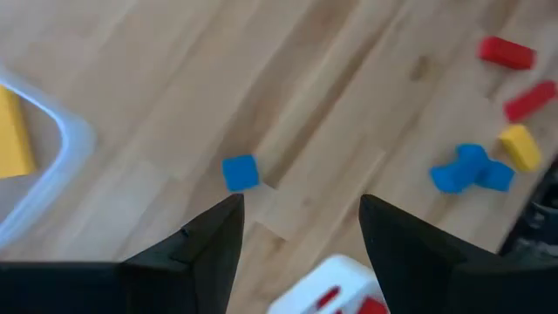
Were the blue cube seen at x=240, y=171 and the yellow block seen at x=13, y=143 swapped, would the camera then see the yellow block seen at x=13, y=143 to the right or left of the blue cube seen at x=240, y=171? right
If the robot finishes with the yellow block seen at x=13, y=143 and moves on to the blue cube seen at x=240, y=171, is its sideways motion in the image to the right or left? right
